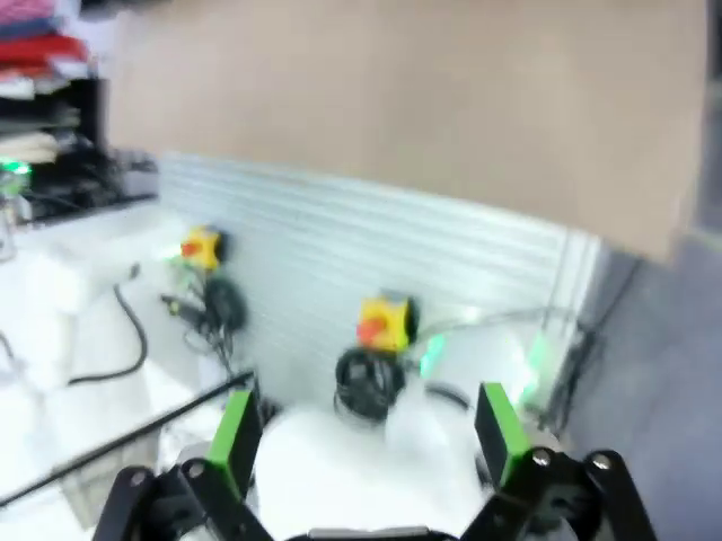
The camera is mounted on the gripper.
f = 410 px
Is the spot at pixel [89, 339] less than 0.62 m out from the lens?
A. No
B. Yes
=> A. No
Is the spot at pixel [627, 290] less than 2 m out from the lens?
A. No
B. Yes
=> B. Yes
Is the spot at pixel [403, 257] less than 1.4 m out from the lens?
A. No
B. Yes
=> B. Yes
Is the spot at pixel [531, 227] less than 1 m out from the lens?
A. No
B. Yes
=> B. Yes
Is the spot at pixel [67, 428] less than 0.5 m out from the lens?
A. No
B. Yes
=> A. No
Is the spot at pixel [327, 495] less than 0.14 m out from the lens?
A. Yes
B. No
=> B. No
